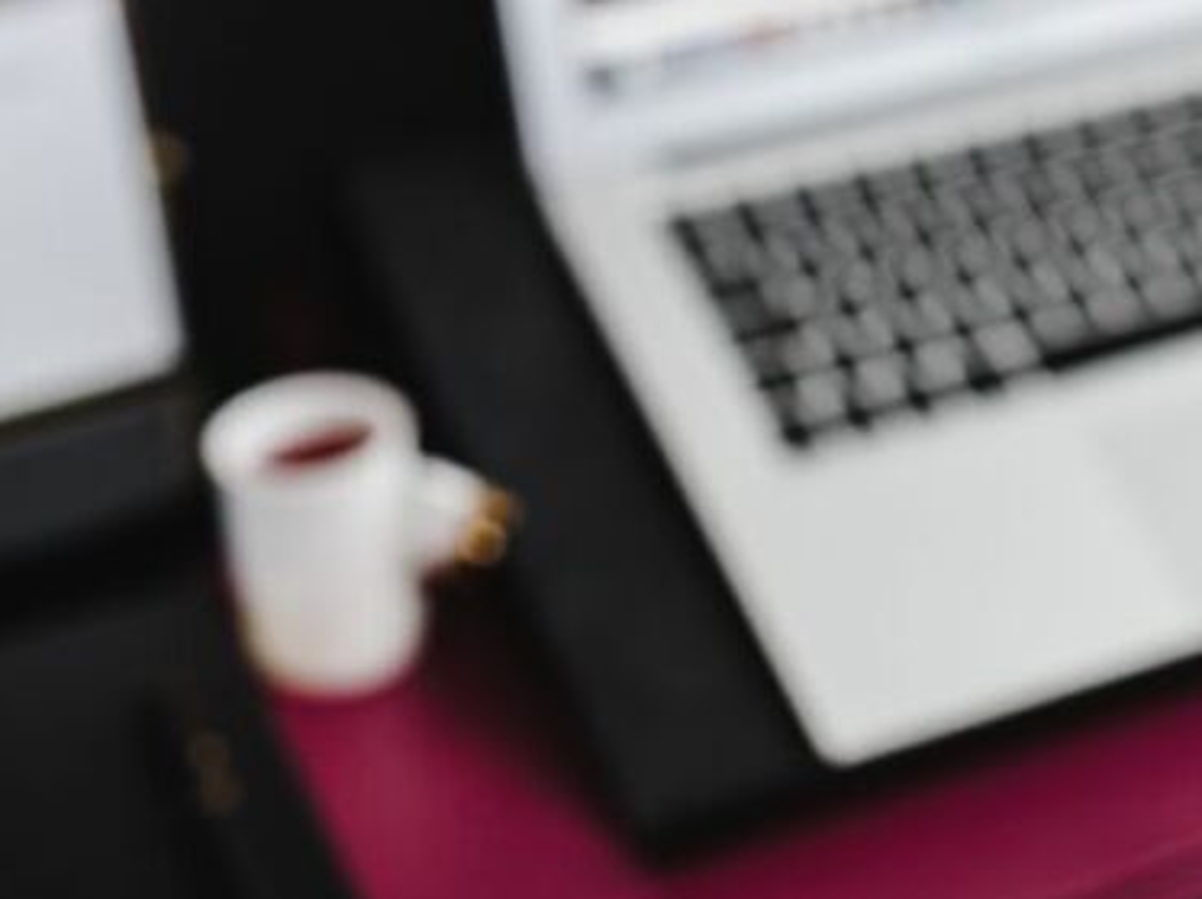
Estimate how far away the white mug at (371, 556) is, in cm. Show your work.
Opposite edges: (353, 372), (353, 700)
True size ~ 11.3 cm
Size in pixels = 700 - 372 = 328 px
Focal length ~ 2790 px
Depth = focal length * true size / size in pixels = 2790 * 11.3 / 328 = 96.1 cm
